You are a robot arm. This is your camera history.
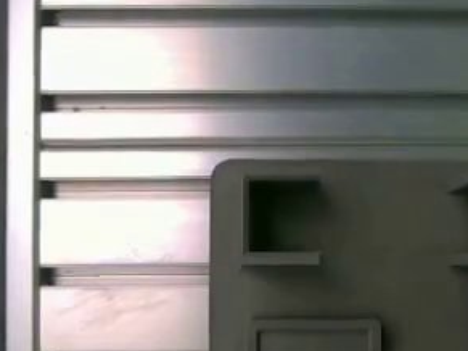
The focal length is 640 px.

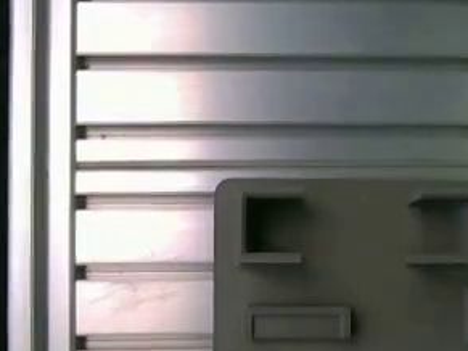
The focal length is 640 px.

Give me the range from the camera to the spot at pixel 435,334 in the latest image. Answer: 34.4 centimetres
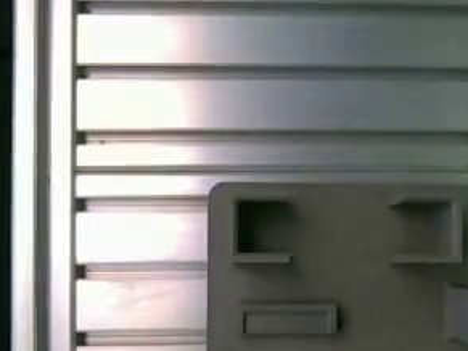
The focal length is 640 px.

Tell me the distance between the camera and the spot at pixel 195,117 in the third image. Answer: 39.6 centimetres
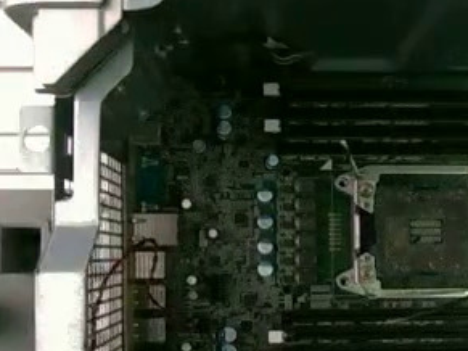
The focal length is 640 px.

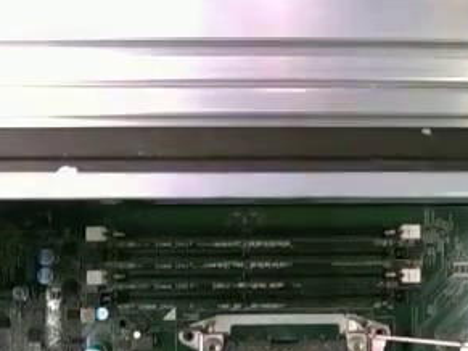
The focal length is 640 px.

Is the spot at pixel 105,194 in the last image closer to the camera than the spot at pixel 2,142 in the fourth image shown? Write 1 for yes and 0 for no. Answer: 1
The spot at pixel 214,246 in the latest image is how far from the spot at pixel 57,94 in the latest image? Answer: 12.0 centimetres
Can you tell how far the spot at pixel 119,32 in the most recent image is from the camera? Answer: 35.5 centimetres
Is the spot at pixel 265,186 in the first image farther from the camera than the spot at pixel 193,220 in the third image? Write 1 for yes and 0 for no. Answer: 0
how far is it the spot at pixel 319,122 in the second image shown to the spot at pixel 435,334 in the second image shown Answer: 13.7 centimetres
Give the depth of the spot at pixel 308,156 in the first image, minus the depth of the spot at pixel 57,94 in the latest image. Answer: -5.4 centimetres
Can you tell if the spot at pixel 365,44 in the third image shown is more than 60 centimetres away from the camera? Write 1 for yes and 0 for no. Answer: 0
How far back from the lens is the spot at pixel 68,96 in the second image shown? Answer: 38.1 centimetres
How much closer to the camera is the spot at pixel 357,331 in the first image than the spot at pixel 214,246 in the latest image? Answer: 4.6 centimetres
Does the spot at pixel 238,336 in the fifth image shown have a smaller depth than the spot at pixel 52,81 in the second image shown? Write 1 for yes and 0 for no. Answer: 1
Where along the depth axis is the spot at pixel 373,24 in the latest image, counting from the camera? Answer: 34.6 centimetres
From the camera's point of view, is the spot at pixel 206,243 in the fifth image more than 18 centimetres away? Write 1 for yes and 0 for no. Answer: 1
